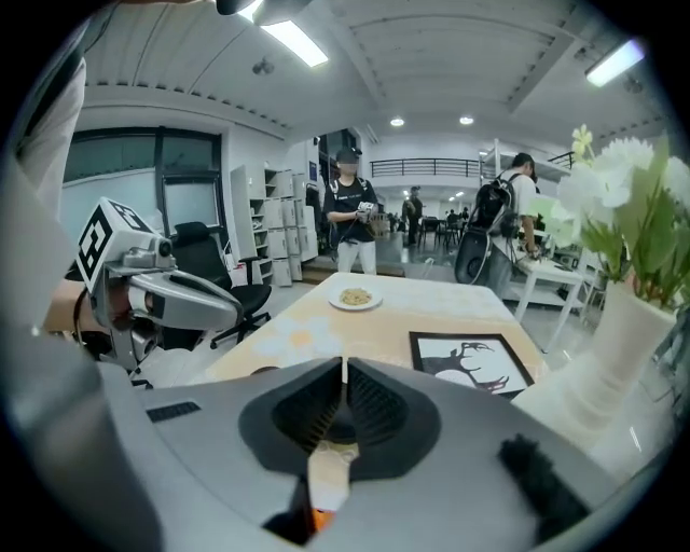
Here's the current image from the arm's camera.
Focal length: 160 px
The range offset of point (219, 244) beyond point (386, 328) is 1.7 metres.
The range offset of point (214, 169) beyond point (208, 270) is 0.6 metres.
The range offset of point (457, 235) beyond point (372, 367) is 3.7 metres.
